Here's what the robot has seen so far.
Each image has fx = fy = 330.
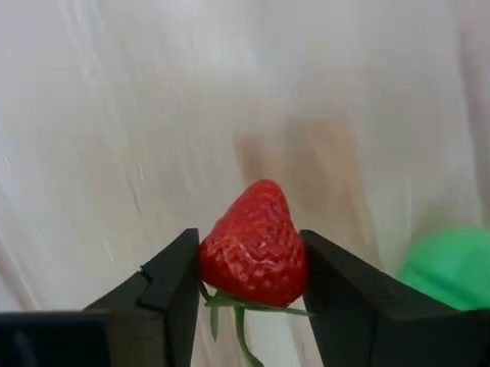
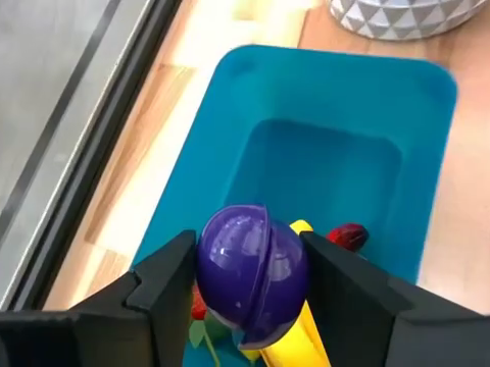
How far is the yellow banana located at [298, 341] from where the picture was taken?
Approx. 0.165 metres.
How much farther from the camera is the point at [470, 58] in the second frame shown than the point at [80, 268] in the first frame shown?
0.108 metres.
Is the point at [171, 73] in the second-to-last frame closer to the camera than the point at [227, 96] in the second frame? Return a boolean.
True
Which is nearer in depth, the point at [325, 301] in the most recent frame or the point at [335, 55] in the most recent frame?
The point at [325, 301] in the most recent frame.
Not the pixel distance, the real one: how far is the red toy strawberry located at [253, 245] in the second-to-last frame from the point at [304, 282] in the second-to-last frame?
Approx. 0.018 metres.
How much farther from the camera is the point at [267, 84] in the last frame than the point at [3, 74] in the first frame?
0.114 metres.
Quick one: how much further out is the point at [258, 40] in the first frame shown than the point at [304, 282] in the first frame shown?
Approx. 0.033 metres.
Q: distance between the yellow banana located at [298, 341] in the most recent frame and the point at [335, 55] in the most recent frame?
Approx. 0.154 metres.
